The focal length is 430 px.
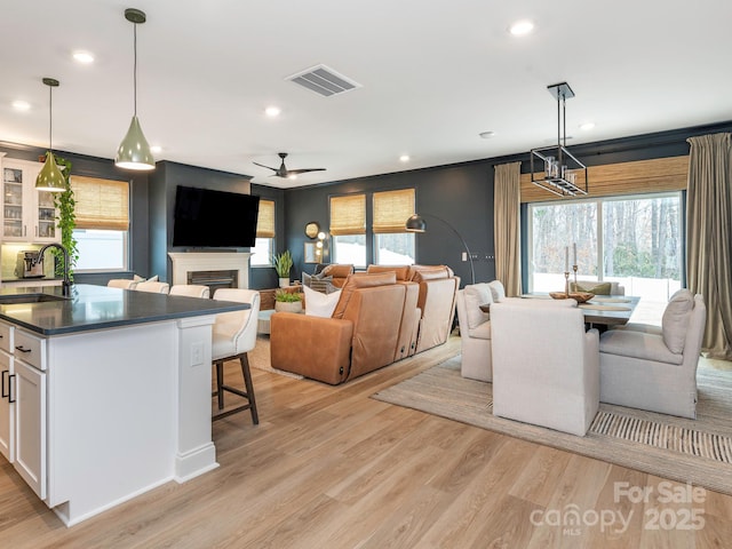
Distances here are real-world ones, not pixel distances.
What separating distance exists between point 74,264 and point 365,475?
5699 mm

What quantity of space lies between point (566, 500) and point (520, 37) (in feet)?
9.27

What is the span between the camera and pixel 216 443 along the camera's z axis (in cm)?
269

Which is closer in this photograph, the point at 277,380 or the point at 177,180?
the point at 277,380

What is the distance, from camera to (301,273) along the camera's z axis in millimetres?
9102

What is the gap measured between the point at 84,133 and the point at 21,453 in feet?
13.9

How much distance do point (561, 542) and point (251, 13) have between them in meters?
3.18

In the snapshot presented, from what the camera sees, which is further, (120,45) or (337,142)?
(337,142)

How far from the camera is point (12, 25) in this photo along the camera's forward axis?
8.84ft

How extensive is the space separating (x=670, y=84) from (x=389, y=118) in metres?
2.55

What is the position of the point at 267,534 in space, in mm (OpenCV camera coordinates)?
(-420, 1105, 1819)

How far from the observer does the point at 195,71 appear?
11.1 ft

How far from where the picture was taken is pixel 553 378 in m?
2.82

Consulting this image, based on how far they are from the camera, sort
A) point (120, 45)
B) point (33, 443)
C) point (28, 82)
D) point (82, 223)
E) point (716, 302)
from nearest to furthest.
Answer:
1. point (33, 443)
2. point (120, 45)
3. point (28, 82)
4. point (716, 302)
5. point (82, 223)

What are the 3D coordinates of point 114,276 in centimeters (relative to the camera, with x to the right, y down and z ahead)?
(-385, 3, 656)

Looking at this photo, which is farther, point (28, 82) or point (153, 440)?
point (28, 82)

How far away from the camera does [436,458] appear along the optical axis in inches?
99.0

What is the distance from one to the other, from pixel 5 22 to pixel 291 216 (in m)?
6.65

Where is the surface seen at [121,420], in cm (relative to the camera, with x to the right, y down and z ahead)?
(-116, 69, 204)

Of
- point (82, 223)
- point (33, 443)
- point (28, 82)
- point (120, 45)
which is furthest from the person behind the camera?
point (82, 223)

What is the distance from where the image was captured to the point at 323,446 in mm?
2646

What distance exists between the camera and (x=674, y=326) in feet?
10.2

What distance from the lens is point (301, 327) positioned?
3977 millimetres
